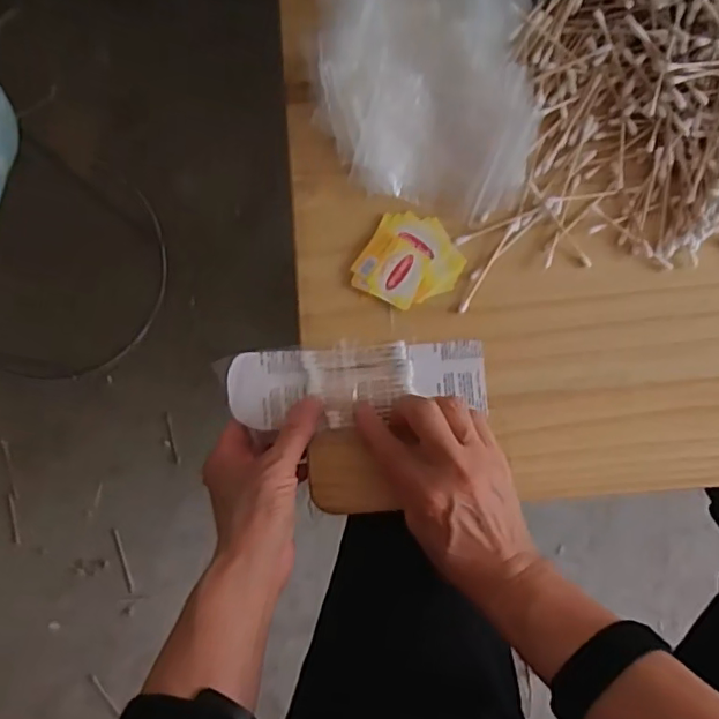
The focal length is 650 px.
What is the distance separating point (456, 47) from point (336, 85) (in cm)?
8.2

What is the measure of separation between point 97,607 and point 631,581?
0.750 m

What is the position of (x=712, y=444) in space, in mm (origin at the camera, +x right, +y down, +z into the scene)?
(239, 58, 436)

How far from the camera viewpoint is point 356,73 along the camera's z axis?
43.4 centimetres

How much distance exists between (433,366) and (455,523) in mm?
114

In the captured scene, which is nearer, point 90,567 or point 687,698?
point 687,698

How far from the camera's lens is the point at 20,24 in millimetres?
943

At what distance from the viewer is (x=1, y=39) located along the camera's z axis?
0.940 meters

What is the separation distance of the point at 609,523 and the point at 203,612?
71.0 centimetres

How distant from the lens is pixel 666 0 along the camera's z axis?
1.391 ft

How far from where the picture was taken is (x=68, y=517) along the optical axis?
2.985 feet

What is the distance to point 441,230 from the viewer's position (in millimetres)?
449

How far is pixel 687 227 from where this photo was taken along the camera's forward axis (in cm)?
44.2

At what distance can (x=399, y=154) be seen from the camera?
437 millimetres

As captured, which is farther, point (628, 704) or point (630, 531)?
point (630, 531)

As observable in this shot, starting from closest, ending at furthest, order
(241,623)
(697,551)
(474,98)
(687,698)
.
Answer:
(687,698), (241,623), (474,98), (697,551)

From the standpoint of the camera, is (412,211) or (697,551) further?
(697,551)

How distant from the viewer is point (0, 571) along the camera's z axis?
929 millimetres

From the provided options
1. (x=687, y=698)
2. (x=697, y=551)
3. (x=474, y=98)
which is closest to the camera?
(x=687, y=698)

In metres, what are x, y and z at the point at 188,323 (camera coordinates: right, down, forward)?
(-0.249, -0.051, 0.940)

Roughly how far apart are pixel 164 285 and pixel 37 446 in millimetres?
296

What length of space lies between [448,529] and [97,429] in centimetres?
69.1

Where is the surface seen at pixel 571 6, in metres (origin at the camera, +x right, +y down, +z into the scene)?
(0.141, -0.234, 0.439)
